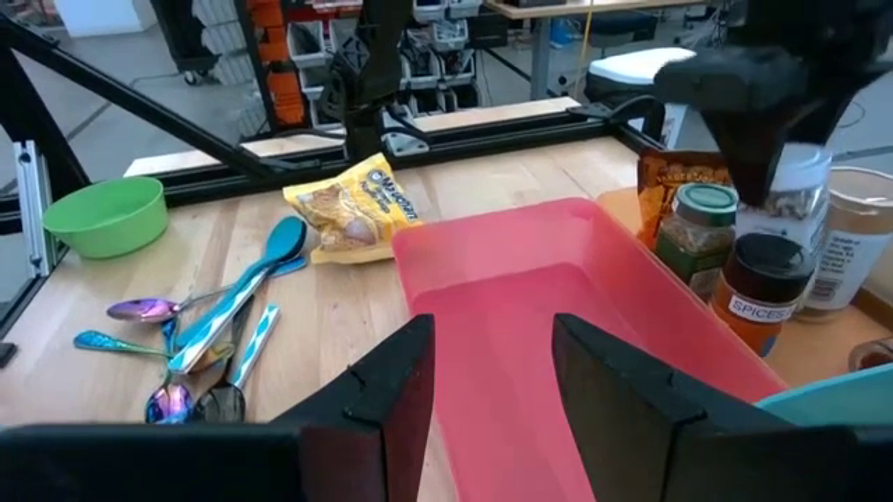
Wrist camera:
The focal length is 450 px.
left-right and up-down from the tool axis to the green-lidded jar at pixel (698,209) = Right by 16.4 cm and down by 2.6 cm
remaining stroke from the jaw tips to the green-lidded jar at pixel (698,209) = 21.1 cm
